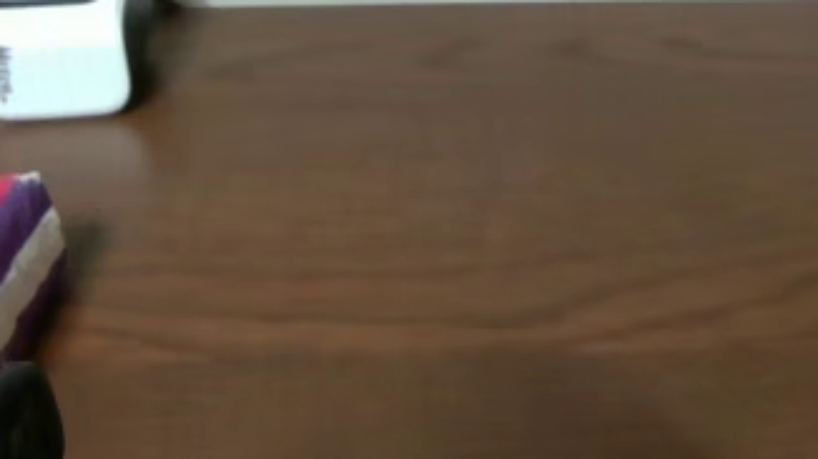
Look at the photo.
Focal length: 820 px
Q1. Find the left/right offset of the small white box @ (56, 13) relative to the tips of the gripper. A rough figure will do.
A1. It comes to 0.22 m left.

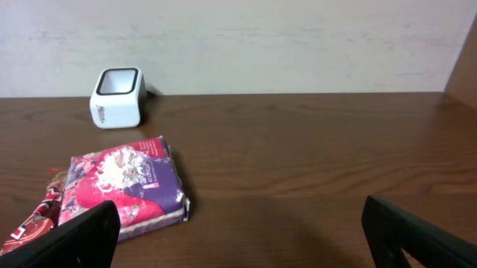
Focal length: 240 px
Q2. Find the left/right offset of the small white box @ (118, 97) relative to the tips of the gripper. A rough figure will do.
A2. It comes to 0.22 m left.

